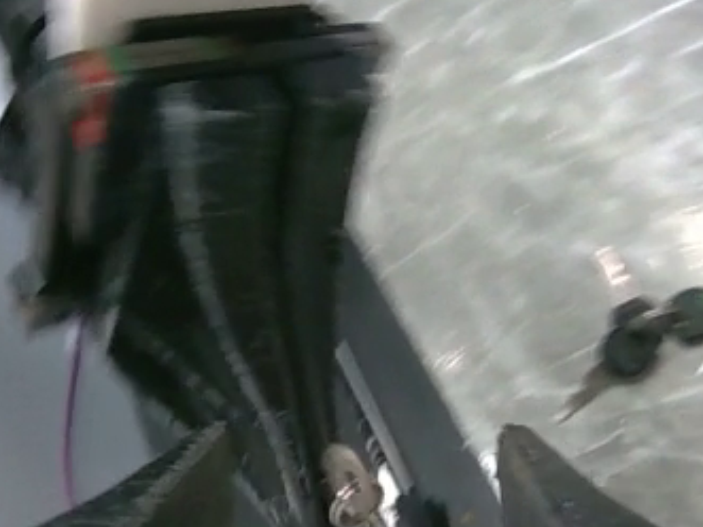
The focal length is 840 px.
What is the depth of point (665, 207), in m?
0.380
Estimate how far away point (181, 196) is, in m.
0.168
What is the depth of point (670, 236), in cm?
37.3
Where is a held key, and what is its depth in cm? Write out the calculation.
Pixel: (353, 487)
Opposite edges: (328, 489), (379, 482)
Apparent size = √((379 − 328)² + (489 − 482)²) = 51 px
Physical size ≈ 1.3 cm
Depth = focal length × physical size / apparent size = 840 × 1.3 / 51 = 21.4 cm
